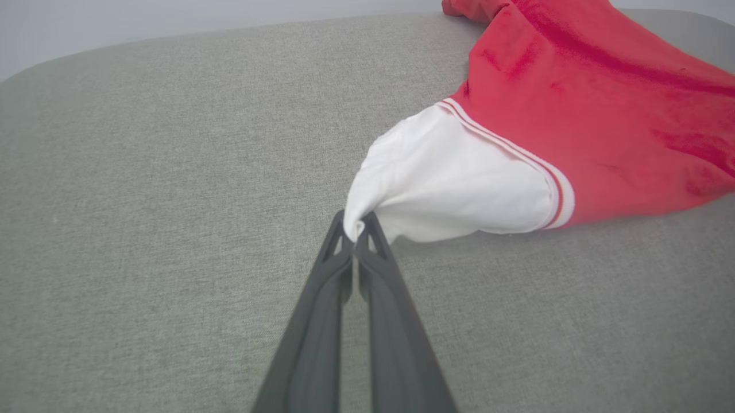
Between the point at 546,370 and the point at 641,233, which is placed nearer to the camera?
the point at 546,370

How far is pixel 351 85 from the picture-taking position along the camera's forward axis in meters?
0.255

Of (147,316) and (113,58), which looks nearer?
(147,316)

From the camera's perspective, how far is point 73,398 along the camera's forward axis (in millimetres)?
135

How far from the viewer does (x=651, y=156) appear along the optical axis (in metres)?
0.202

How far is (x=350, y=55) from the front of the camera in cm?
28.5

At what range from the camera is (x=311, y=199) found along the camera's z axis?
191mm

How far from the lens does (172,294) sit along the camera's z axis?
16.0 cm

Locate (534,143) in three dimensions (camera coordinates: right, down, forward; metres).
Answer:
(0.123, -0.040, 0.201)

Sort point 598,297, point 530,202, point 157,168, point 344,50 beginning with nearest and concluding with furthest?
1. point 530,202
2. point 598,297
3. point 157,168
4. point 344,50

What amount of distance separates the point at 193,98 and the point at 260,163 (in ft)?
0.353

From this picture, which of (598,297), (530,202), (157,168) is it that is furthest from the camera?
(157,168)

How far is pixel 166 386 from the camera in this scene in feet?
0.458

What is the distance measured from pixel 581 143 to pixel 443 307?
0.545 feet

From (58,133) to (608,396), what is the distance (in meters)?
0.441

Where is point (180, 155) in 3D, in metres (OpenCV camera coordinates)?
(-0.141, -0.033, 0.211)

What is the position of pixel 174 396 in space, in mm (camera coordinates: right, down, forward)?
(-97, 101, 138)

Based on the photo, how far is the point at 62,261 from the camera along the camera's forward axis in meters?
0.169

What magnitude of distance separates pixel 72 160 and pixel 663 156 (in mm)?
461

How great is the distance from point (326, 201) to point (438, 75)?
0.169 meters

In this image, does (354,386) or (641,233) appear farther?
(641,233)

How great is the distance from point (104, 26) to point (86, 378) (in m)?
0.583

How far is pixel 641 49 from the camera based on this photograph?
10.20 inches
